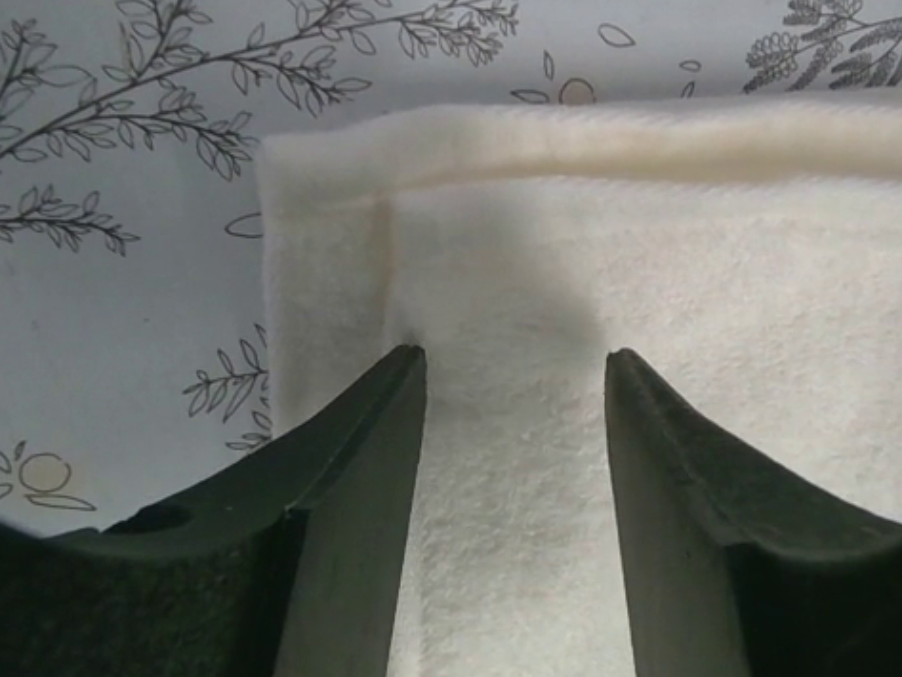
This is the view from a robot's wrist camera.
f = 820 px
fingertips to the towel seen at (775, 241) along approach axis: 34 millimetres
lateral correction for the towel seen at (775, 241): Right
